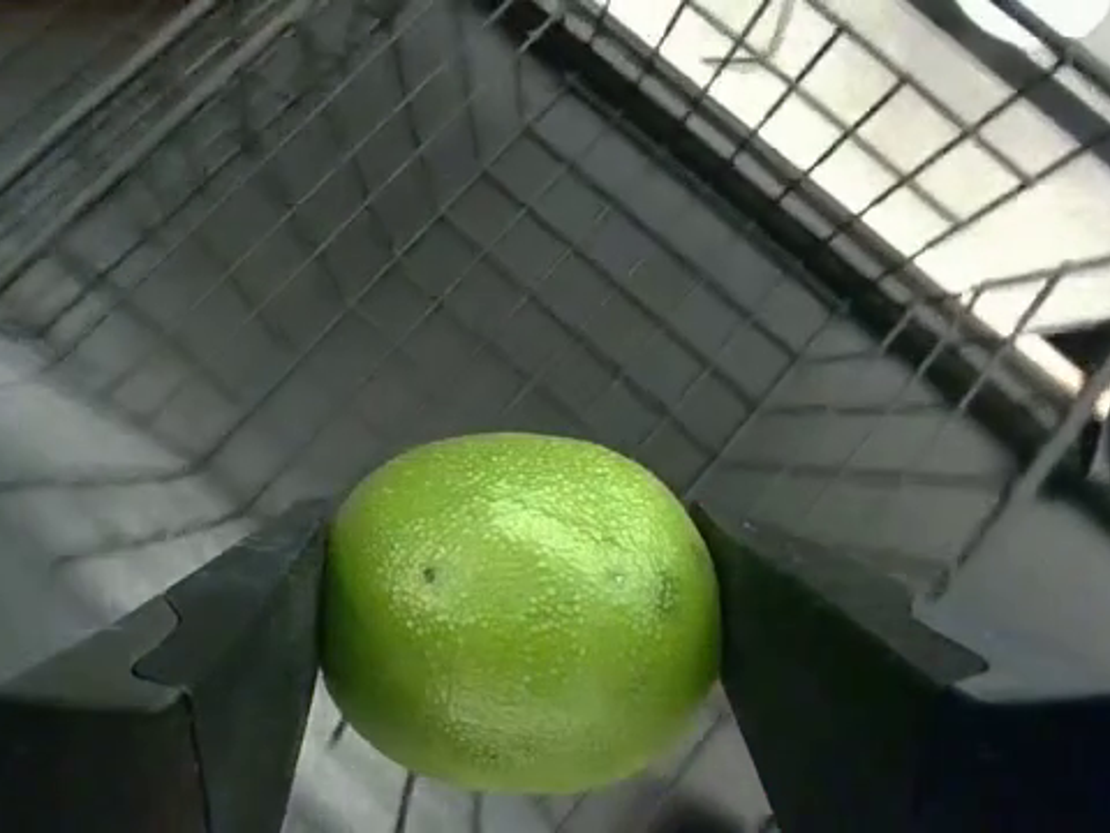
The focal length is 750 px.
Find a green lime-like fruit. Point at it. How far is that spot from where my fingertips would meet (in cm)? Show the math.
Where the fingertips would meet: at (532, 545), depth ≈ 10.9 cm
Green lime-like fruit: at (521, 593), depth ≈ 8.5 cm
Forward = object depth − fingertip depth = 8.5 − 10.9 = -2.4 cm
Right of the fingertips ≈ -0.4 cm
Down from the fingertips ≈ 0.1 cm
Distance = √(forward² + right² + down²) = √((-2.4)² + (-0.4)² + 0.1²) = 2.4 cm
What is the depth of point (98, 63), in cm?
32.0
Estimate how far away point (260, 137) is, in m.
0.319
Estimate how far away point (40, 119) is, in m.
0.314
